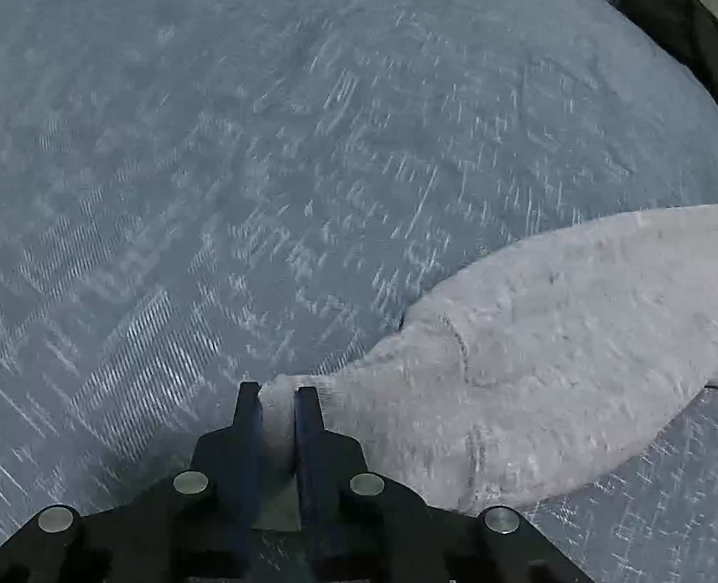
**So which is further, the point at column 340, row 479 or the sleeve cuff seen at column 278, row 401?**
That would be the sleeve cuff seen at column 278, row 401.

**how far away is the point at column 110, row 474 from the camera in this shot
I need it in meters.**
Maybe 0.100 m.

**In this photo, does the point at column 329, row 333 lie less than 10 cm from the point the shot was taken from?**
no

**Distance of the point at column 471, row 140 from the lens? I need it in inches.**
Depth: 7.9 in.

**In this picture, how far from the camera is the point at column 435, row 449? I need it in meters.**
0.116 m or so.

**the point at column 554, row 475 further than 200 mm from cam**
no

